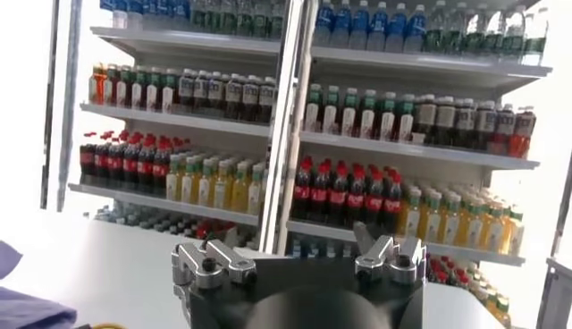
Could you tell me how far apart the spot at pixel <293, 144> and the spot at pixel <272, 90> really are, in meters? 0.250 meters
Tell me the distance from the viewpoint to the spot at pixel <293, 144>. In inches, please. 45.0 inches
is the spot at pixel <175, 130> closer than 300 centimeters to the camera Yes
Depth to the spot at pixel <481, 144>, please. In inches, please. 43.7 inches
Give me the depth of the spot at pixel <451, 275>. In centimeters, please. 112.2 centimeters
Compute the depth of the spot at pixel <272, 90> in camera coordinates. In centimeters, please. 120.5 centimeters
